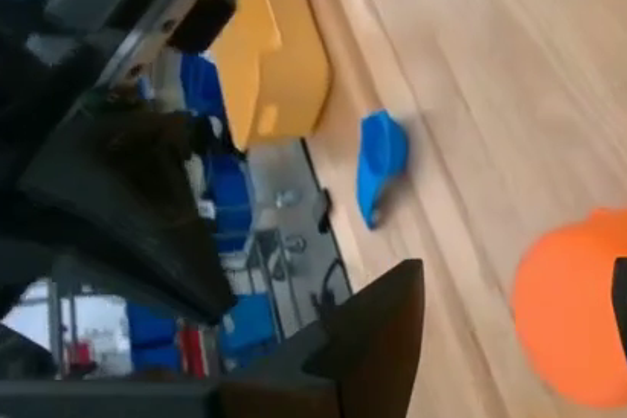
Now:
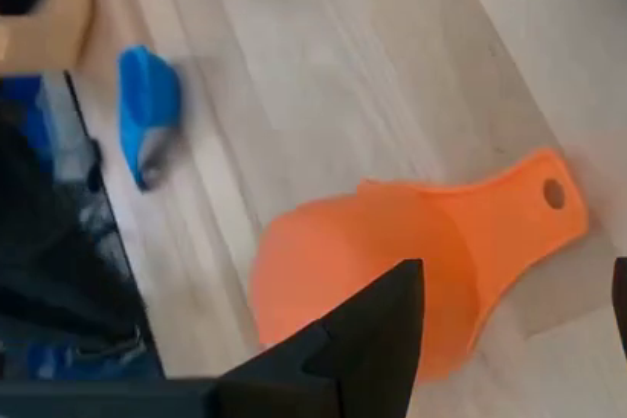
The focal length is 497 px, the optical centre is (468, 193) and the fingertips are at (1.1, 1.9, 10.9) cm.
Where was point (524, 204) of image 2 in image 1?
out of view
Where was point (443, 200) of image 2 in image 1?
out of view
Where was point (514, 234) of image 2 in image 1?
out of view
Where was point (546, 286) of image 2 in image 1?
out of view
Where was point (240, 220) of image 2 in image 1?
[464, 247]
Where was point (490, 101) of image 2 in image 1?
out of view
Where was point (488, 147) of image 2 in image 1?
out of view
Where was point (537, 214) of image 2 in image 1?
out of view
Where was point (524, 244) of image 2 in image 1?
out of view
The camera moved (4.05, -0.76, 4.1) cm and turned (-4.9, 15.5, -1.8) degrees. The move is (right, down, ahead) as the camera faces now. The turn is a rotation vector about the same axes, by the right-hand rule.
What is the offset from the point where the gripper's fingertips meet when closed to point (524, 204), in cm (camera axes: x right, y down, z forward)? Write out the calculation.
Same point in image 1: out of view, so can't triangulate
Estimated depth ≈ 15.4 cm
Right of the camera = (x - centre x) × depth / focal length = (524 - 468) × 15.4 / 497 = 1.7 cm
Down from the camera = (y - centre y) × depth / focal length = (204 - 193) × 15.4 / 497 = 0.3 cm
From the fingertips = (right, down, depth) - fingertips = (1.7, 0.3, 15.4) - (1.1, 1.9, 10.9) = (0.6, -1.6, 4.5) cm
Is that point where the fingertips would close? no
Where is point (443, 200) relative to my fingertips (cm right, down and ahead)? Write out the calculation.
Same point in image 1: out of view, so can't triangulate
Estimated depth ≈ 18.2 cm
Right of the camera = (x - centre x) × depth / focal length = (443 - 468) × 18.2 / 497 = -0.9 cm
Down from the camera = (y - centre y) × depth / focal length = (200 - 193) × 18.2 / 497 = 0.3 cm
From the fingertips = (right, down, depth) - fingertips = (-0.9, 0.3, 18.2) - (1.1, 1.9, 10.9) = (-2.0, -1.6, 7.3) cm
Is that point where the fingertips would close? no
